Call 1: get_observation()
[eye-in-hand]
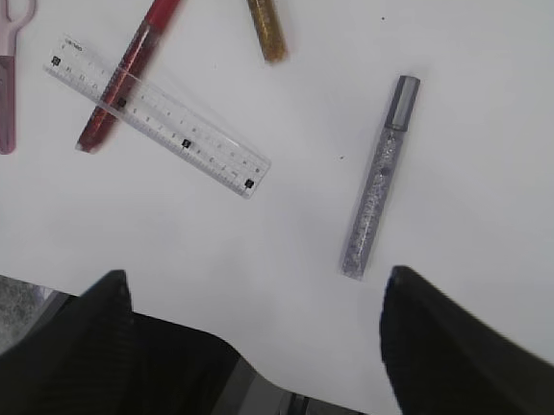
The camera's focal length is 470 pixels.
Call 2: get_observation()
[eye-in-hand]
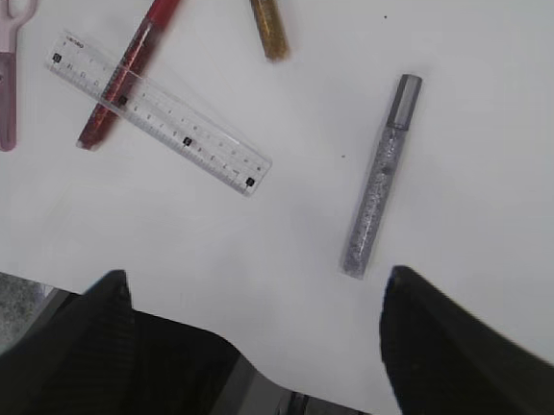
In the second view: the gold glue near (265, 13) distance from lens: 11 in
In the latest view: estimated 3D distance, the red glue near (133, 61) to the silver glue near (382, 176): 7 in
